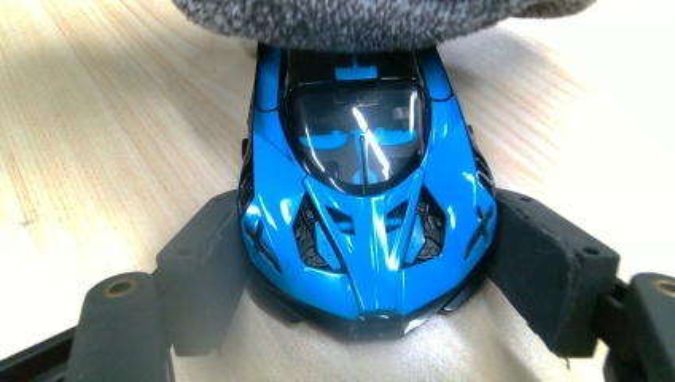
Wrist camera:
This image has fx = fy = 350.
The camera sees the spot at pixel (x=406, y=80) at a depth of 9 cm.
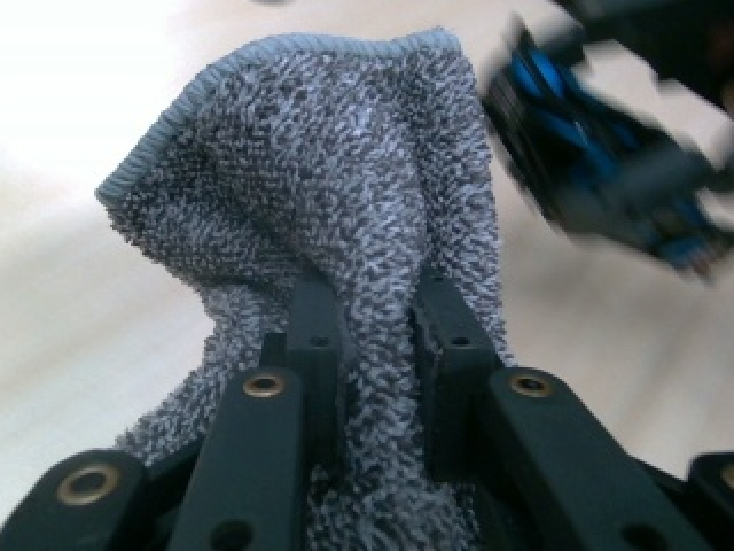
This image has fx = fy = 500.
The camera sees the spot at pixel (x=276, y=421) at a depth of 6 cm.
